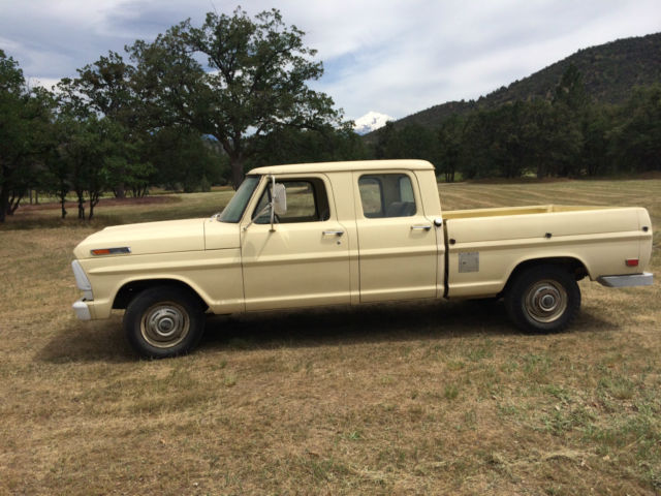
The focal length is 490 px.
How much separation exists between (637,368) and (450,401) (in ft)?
6.38

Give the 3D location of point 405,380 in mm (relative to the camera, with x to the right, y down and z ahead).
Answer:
(676, 1198, 4426)

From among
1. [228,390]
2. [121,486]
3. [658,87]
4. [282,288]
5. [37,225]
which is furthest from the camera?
[658,87]

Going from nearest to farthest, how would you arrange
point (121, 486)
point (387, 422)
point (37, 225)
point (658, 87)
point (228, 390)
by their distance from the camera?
1. point (121, 486)
2. point (387, 422)
3. point (228, 390)
4. point (37, 225)
5. point (658, 87)

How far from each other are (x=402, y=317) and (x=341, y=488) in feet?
12.0

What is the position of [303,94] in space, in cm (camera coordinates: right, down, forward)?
(-144, -806, 2577)

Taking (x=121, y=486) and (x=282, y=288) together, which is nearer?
(x=121, y=486)

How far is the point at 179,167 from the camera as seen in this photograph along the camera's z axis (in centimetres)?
7056

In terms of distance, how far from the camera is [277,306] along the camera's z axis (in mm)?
5211

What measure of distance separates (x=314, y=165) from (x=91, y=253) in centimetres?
245

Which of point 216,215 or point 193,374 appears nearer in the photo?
point 193,374

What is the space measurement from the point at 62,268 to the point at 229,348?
7431 millimetres

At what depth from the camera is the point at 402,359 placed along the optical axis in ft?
16.3

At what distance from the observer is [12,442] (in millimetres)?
3621

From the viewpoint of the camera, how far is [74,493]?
2996 mm

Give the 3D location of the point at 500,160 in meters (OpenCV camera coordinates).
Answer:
(20.13, -10.34, 58.09)

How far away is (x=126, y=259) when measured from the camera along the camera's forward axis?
16.1 ft

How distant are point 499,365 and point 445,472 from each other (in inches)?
73.8

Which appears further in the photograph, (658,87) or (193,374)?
(658,87)

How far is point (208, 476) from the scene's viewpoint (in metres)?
3.12

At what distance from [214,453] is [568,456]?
236 cm

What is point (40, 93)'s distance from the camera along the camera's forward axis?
22938 mm

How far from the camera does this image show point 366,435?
352cm
